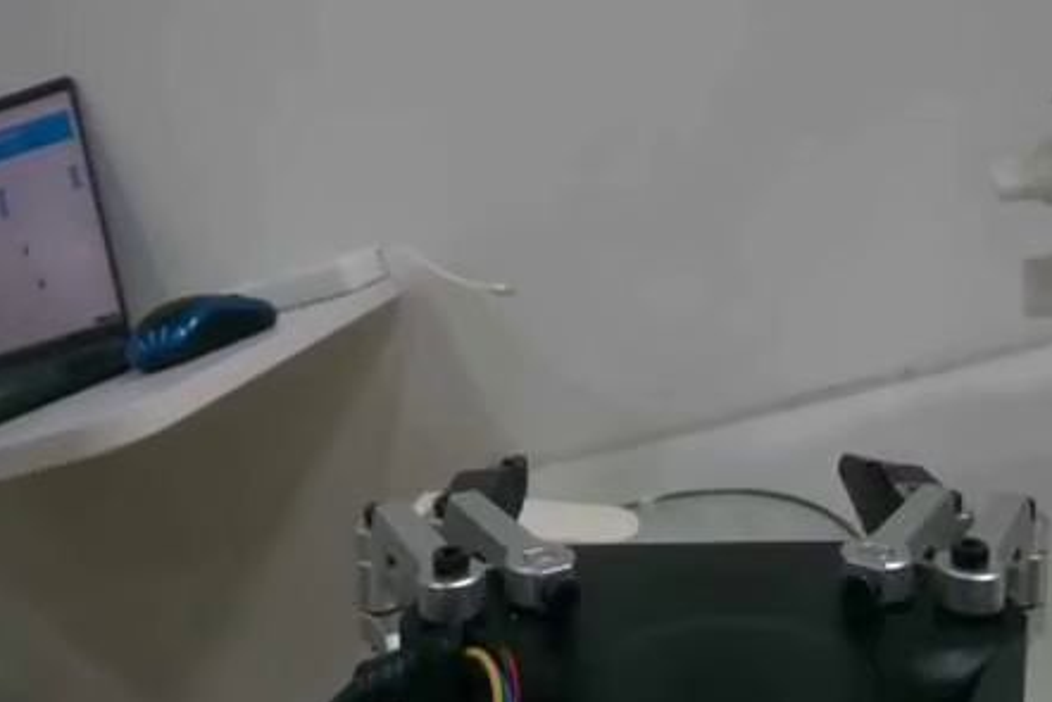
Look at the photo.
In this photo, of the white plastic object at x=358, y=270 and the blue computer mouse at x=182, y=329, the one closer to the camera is the blue computer mouse.
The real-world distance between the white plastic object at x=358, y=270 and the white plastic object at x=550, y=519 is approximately 30.4 cm.
